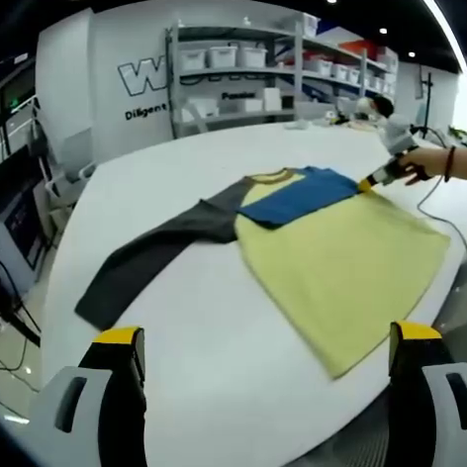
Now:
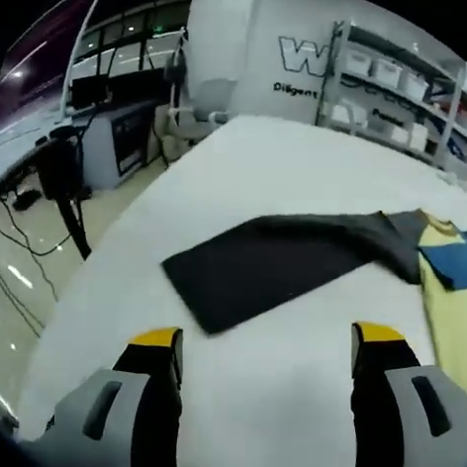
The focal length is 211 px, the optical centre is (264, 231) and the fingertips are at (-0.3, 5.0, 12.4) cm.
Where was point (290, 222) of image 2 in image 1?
[126, 246]
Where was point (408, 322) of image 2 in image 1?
[232, 275]
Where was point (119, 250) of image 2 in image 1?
[53, 317]
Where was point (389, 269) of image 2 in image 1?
[208, 241]
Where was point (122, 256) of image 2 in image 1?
[56, 319]
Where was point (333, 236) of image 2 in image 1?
[157, 241]
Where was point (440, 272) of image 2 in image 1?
[259, 220]
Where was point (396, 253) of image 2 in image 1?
[211, 228]
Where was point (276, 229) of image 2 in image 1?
[118, 256]
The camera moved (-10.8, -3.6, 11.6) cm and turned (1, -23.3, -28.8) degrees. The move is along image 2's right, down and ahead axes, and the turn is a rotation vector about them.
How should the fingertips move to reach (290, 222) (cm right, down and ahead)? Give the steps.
Same point in image 1: (126, 246)
Lens distortion: too large to triangulate
Depth by eye ≈ 23.7 cm
Right of the camera = (x - centre x) × depth / focal length = (290 - 264) × 23.7 / 211 = 2.9 cm
Down from the camera = (y - centre y) × depth / focal length = (222 - 231) × 23.7 / 211 = -1.0 cm
Offset = (right, down, depth) - fingertips = (2.9, -1.0, 23.7) - (-0.3, 5.0, 12.4) = (3.2, -6.0, 11.3) cm
Would closing now pinch that exact spot? no
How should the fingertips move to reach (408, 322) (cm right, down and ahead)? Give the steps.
Same point in image 1: (232, 275)
Lens distortion: too large to triangulate
Depth by eye ≈ 16.2 cm
Right of the camera ≈ 14.5 cm
Down from the camera ≈ 9.2 cm
Offset = (right, down, depth) - fingertips = (14.5, 9.2, 16.2) - (-0.3, 5.0, 12.4) = (14.8, 4.2, 3.8) cm
Would closing now pinch that exact spot? no
